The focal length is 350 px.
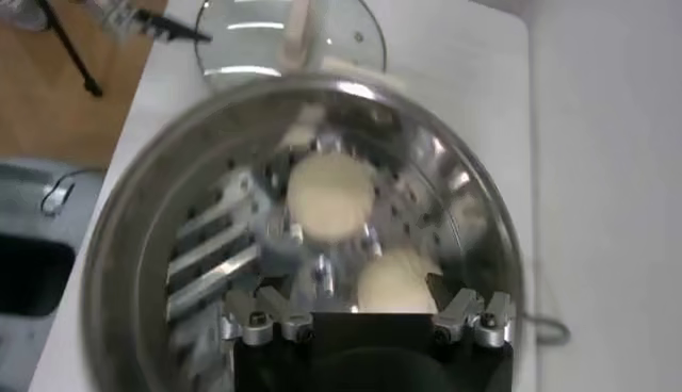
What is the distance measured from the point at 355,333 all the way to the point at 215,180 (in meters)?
0.210

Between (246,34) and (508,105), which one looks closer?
(246,34)

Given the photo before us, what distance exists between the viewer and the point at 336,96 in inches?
11.23

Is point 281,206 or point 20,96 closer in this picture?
point 281,206

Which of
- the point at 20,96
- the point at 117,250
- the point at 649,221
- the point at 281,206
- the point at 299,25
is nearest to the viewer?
the point at 117,250

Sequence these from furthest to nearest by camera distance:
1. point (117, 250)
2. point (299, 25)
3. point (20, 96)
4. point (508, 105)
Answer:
1. point (20, 96)
2. point (508, 105)
3. point (299, 25)
4. point (117, 250)

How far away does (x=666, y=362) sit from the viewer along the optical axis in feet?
1.095

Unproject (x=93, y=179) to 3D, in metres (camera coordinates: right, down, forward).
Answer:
(-0.662, -0.047, 0.909)

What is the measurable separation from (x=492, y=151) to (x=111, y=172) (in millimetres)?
540

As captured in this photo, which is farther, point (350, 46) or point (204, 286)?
point (350, 46)

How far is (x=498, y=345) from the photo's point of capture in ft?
0.467

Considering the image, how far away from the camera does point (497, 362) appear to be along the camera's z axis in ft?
0.439

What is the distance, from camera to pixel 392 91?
28.0 cm

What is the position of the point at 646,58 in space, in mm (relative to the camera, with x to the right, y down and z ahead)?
(362, -167, 416)

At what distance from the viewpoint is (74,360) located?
36.9 cm

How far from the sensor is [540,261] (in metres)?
0.509

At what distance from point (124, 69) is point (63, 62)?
0.194m

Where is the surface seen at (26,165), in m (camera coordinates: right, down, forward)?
(-0.820, -0.082, 0.890)

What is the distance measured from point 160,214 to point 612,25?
602mm

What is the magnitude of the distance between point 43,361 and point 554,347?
60.1 centimetres

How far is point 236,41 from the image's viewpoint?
1.654 feet

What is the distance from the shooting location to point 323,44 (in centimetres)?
52.5

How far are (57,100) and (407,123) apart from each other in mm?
1381
